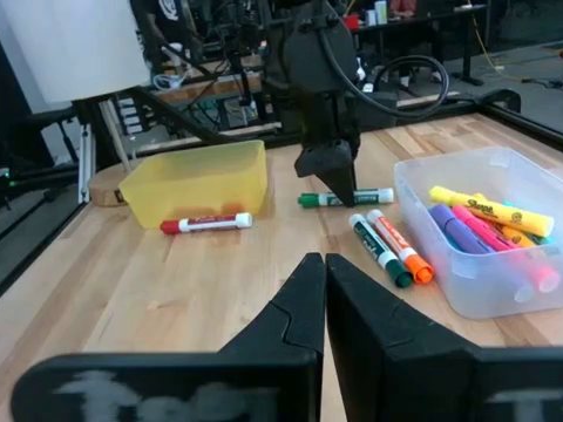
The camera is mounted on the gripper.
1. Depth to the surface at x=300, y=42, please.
Approx. 0.328 m.
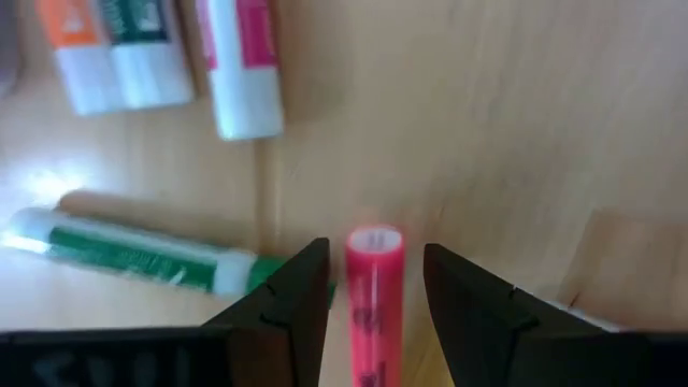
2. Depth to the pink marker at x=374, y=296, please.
Approx. 0.108 m.
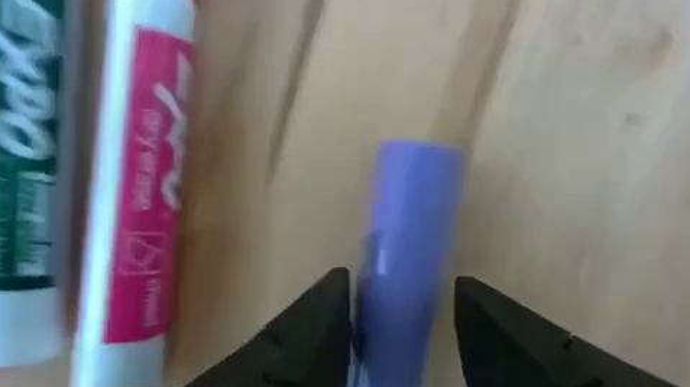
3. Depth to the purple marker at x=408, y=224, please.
Approx. 0.094 m.
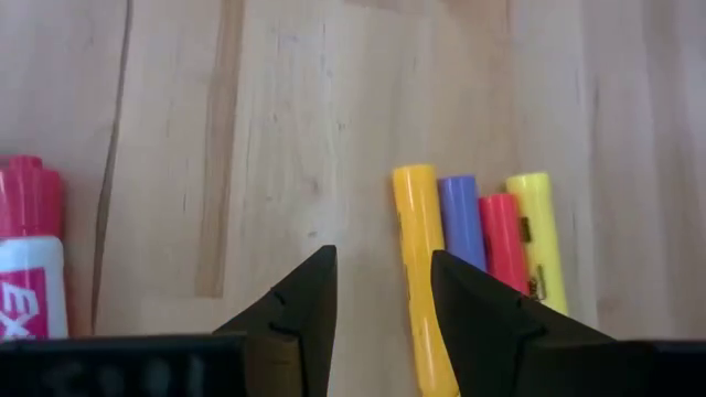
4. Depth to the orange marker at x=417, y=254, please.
Approx. 0.145 m.
